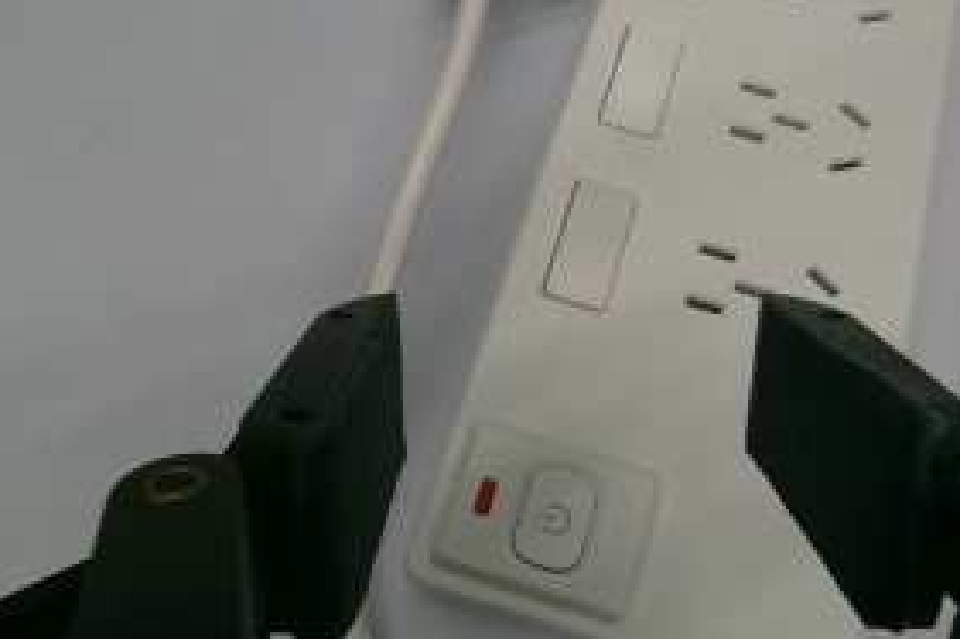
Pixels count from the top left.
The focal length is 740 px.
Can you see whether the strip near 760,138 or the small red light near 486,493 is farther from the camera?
The strip

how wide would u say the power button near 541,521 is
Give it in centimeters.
Approximately 1.3 centimeters

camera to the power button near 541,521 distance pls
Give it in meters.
Approximately 0.138 meters

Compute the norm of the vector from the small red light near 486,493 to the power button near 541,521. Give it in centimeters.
Approximately 1.1 centimeters

